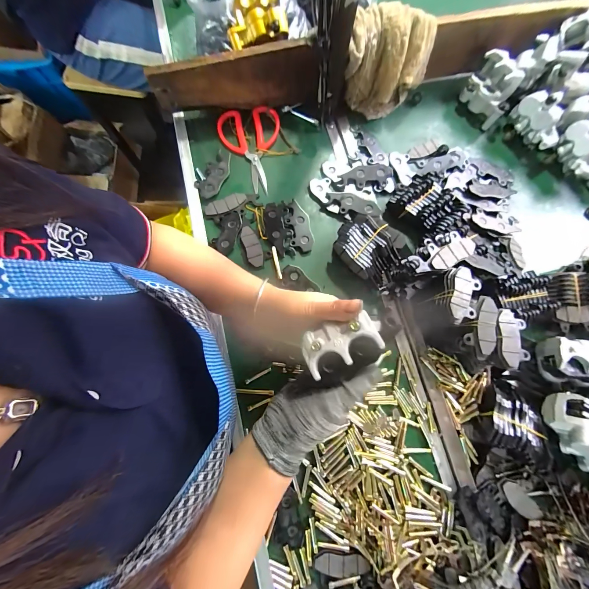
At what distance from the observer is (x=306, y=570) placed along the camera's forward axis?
1.092ft

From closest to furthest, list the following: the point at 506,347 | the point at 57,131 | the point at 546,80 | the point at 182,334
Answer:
the point at 182,334, the point at 506,347, the point at 546,80, the point at 57,131

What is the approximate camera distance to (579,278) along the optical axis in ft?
1.323

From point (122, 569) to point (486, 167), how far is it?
2.194 feet

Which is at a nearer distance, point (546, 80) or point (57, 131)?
point (546, 80)

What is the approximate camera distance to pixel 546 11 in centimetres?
42.3

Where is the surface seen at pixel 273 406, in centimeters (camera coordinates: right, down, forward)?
(-2.3, 11.9, 27.4)

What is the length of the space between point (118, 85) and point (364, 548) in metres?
1.215

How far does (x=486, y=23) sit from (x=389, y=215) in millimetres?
340

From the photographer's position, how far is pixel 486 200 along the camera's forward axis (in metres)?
0.444

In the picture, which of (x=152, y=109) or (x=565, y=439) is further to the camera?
(x=152, y=109)

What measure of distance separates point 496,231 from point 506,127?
0.801 ft

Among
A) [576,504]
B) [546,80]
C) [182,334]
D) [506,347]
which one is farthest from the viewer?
[546,80]

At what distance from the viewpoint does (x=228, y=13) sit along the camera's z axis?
0.436m

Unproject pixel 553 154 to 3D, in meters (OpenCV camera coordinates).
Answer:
(0.478, -0.259, 0.475)

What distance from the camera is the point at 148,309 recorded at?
205 mm

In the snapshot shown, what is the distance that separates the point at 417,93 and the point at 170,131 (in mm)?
1232

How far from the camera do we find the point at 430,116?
19.96 inches

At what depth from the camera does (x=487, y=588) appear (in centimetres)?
30.0

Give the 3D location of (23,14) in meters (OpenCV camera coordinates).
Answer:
(-0.654, -0.677, 0.622)

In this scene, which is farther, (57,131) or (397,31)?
(57,131)

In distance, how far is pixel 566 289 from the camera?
402mm

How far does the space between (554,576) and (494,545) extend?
0.069 meters
